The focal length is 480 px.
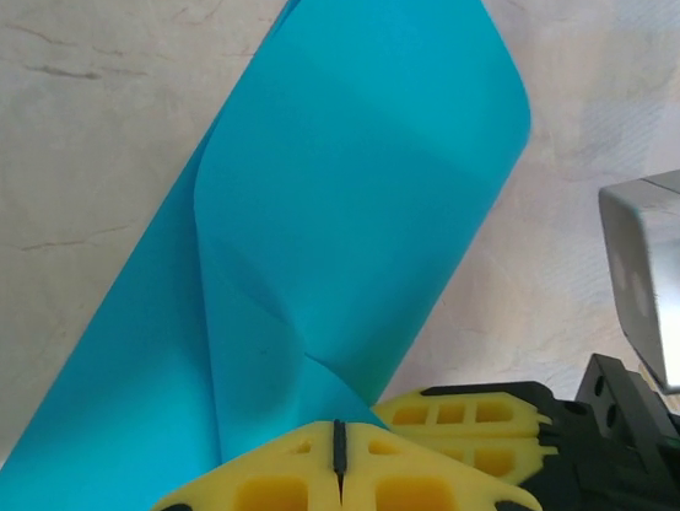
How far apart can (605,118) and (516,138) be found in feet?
0.341

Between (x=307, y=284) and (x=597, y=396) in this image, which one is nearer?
(x=307, y=284)

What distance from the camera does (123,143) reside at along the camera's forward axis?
8.3 cm

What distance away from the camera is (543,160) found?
0.680 ft

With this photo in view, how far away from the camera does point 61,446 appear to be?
88 millimetres

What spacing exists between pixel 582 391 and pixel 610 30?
17.1cm

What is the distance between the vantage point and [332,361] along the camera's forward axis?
0.138m

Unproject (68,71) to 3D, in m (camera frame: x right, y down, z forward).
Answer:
(-0.042, -0.028, 0.074)

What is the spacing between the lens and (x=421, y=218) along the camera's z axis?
15.1cm

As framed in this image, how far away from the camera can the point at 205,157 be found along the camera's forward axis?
95 millimetres

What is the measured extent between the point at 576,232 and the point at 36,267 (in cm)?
25.9

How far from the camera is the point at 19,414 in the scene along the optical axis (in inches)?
3.20

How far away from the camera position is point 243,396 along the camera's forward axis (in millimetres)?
115

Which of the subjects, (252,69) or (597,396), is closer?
(252,69)

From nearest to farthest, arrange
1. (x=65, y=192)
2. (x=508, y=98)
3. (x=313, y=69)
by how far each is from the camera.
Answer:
(x=65, y=192), (x=313, y=69), (x=508, y=98)

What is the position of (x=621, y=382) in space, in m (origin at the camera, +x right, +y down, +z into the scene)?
(0.085, 0.038, 0.144)

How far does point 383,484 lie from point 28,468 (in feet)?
0.212

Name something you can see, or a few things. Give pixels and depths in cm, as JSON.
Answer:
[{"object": "paper", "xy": [344, 193], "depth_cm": 12.5}]
